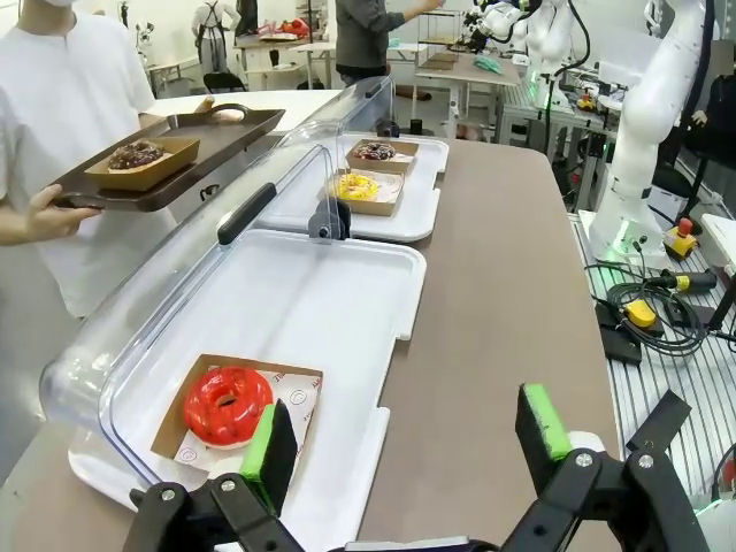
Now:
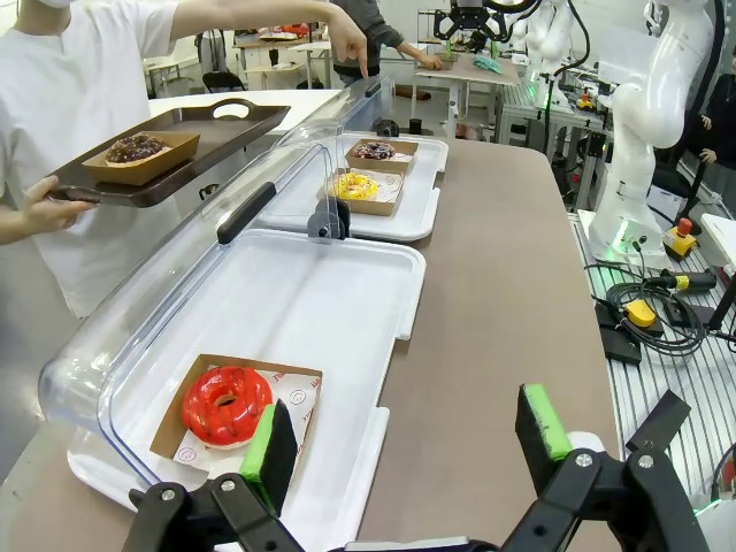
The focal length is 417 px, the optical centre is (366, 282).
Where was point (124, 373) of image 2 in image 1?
[125, 373]
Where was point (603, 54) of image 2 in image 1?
[603, 54]
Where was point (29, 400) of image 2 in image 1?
[30, 401]
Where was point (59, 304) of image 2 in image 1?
[60, 304]
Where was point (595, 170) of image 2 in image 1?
[595, 171]
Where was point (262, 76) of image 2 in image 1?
[263, 77]
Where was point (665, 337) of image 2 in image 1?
[665, 337]
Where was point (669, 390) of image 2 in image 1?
[670, 390]
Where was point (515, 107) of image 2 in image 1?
[516, 107]
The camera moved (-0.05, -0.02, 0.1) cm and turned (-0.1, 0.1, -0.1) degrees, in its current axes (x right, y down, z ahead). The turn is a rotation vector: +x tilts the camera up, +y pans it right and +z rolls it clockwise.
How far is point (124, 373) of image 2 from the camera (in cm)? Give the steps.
Same point in image 1: (125, 373)
Lens distortion: too large to triangulate
Depth: about 23.1 cm
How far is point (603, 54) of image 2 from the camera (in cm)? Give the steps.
Same point in image 1: (603, 54)
Lens distortion: too large to triangulate
Depth: about 208.0 cm
